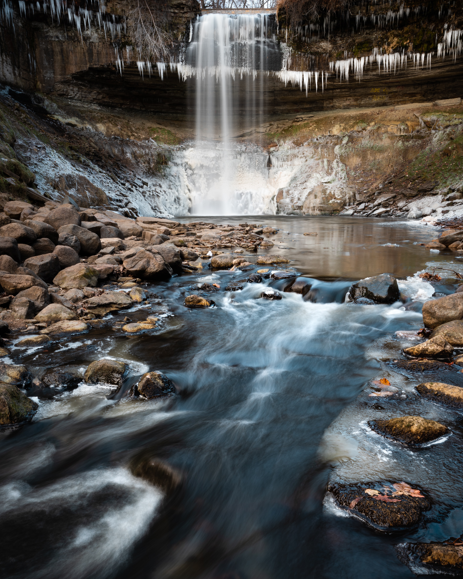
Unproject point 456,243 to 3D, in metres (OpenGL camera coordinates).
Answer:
(5.54, 1.12, -9.79)

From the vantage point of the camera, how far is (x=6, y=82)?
18.2 m

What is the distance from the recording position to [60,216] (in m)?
8.56

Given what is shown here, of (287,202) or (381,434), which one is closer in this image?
(381,434)

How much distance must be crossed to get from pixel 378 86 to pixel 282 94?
5.29m

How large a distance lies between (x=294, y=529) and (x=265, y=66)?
23.9m

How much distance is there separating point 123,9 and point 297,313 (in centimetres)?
2076

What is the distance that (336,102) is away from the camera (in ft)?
76.4

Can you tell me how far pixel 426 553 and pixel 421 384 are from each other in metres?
1.80

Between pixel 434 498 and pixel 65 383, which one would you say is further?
pixel 65 383

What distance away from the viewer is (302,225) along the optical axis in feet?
53.5

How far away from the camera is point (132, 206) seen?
17.5m

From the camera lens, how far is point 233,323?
583 centimetres

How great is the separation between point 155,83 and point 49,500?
75.8 ft

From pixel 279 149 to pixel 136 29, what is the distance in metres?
9.44

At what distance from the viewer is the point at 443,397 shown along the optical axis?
3.34m

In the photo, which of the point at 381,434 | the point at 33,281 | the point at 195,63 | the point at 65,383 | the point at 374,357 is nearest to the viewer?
the point at 381,434

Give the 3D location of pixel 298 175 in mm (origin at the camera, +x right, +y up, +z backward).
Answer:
(3673, 6262, -22063)

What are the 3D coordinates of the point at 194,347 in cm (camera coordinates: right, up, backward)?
(-48, -75, -501)

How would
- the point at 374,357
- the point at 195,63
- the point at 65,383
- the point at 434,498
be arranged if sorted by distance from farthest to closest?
1. the point at 195,63
2. the point at 374,357
3. the point at 65,383
4. the point at 434,498

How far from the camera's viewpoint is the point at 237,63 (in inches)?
862

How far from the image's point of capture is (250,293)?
6.97 metres

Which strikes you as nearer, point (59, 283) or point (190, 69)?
point (59, 283)
